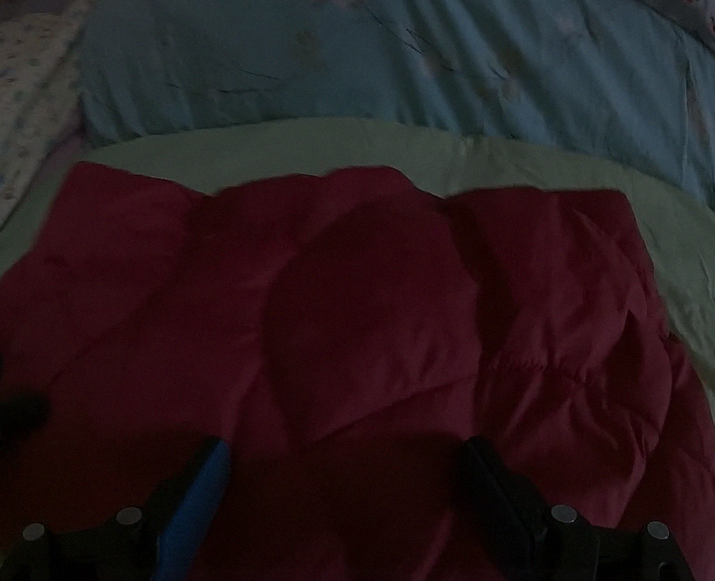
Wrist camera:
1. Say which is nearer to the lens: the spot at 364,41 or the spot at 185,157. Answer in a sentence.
Between the spot at 185,157 and the spot at 364,41, the nearer to the camera turns out to be the spot at 364,41.
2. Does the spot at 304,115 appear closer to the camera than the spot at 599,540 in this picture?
Nope
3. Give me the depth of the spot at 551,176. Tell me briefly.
The spot at 551,176 is at a depth of 384 millimetres.
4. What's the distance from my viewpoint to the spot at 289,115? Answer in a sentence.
The spot at 289,115 has a depth from the camera of 496 millimetres.
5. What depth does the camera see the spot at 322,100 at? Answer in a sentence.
The spot at 322,100 lies at roughly 469 millimetres from the camera.
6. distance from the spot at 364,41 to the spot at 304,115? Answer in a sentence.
The spot at 364,41 and the spot at 304,115 sit about 144 millimetres from each other.
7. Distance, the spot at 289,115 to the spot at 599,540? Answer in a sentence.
Measured point to point, the spot at 289,115 and the spot at 599,540 are 564 millimetres apart.
